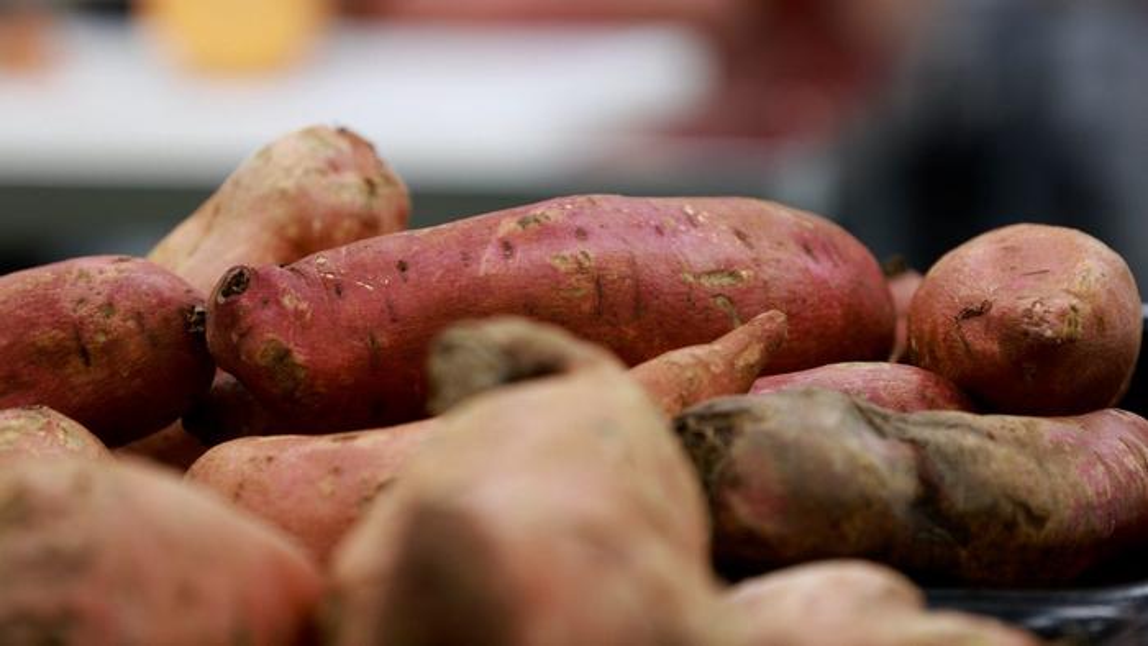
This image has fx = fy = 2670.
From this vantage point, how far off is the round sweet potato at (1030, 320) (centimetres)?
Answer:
~74.7 cm
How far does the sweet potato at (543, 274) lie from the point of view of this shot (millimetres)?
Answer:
~766 mm
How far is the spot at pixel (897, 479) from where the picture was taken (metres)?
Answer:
~0.682 m
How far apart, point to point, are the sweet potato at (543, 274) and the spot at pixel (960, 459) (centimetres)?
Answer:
~14.0 cm
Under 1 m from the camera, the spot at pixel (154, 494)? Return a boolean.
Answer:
true
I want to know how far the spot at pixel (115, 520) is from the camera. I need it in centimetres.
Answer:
~59.7 cm
